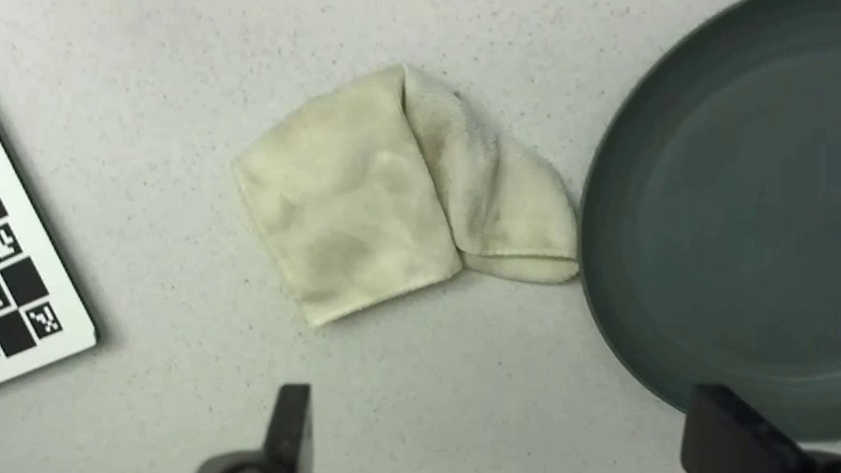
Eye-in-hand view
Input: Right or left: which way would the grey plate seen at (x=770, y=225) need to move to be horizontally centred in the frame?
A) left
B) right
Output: A) left
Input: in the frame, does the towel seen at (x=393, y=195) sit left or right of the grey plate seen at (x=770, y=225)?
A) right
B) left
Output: B) left
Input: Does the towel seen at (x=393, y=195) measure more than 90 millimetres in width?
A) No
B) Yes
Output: B) Yes
